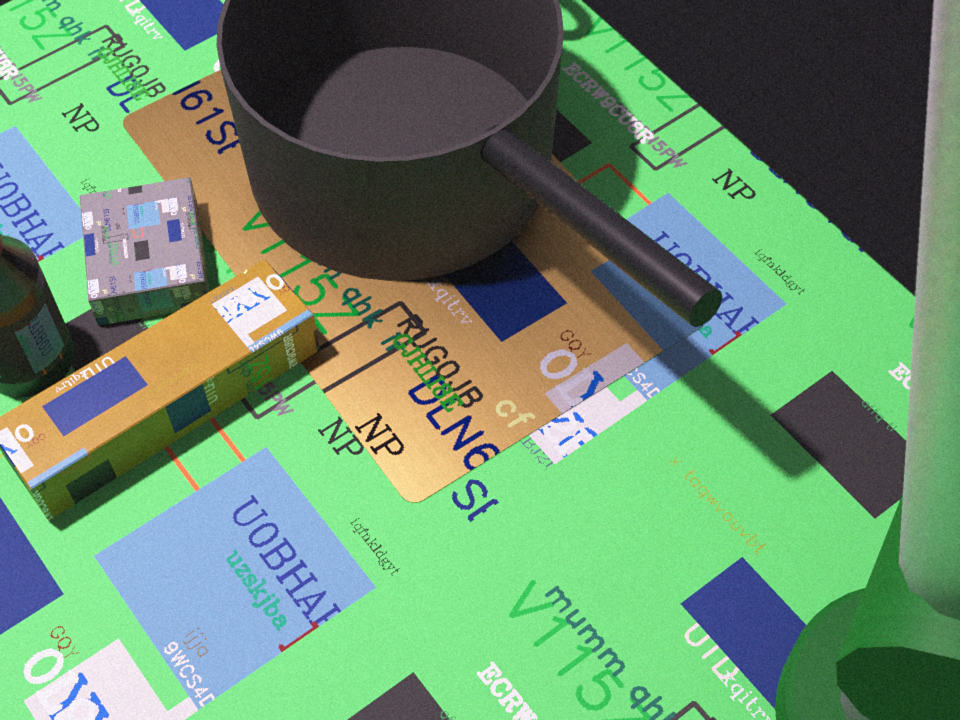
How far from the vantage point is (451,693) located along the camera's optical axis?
0.746m

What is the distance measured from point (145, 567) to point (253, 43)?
331 millimetres

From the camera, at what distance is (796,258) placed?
893 mm

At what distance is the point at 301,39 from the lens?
3.091ft

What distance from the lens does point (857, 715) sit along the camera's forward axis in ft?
2.249

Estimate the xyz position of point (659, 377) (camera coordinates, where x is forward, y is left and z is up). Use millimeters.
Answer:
(847, -105, -10)

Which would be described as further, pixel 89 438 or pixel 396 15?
pixel 396 15

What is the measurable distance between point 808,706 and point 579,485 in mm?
177

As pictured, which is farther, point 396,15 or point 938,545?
point 396,15

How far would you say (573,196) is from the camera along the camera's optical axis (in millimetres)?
756

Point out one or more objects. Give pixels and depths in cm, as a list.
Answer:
- pot (409, 108): 95.3 cm

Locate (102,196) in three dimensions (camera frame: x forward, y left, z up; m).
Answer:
(0.884, 0.229, 0.099)

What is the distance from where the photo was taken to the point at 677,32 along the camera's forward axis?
2230 mm

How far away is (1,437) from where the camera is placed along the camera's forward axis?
78.1 centimetres

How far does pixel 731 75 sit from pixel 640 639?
61.41 inches

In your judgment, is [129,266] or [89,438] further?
[129,266]

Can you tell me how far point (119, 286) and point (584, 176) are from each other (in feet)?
0.976

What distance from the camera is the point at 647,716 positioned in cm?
73.9
